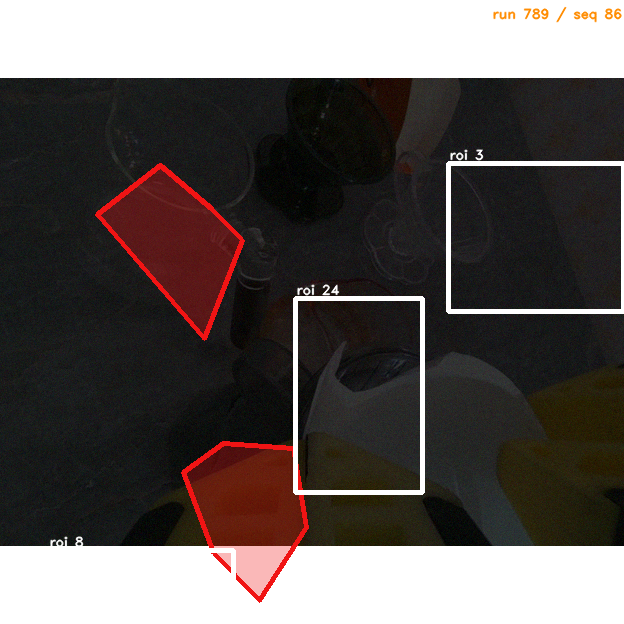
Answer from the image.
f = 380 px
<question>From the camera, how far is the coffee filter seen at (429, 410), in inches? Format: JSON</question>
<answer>{"answer_in": 4.7}</answer>
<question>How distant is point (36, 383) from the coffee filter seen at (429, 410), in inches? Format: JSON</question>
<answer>{"answer_in": 9.0}</answer>
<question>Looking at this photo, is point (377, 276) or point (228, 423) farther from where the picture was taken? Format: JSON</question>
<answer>{"answer": "point (377, 276)"}</answer>
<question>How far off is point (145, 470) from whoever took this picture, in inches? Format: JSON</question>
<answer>{"answer_in": 9.6}</answer>
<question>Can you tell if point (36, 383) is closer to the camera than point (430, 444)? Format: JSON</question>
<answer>{"answer": false}</answer>
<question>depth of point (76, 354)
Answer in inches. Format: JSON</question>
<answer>{"answer_in": 9.6}</answer>
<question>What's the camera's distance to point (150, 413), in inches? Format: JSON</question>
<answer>{"answer_in": 10.1}</answer>
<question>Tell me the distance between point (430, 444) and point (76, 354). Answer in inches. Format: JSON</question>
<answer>{"answer_in": 8.8}</answer>
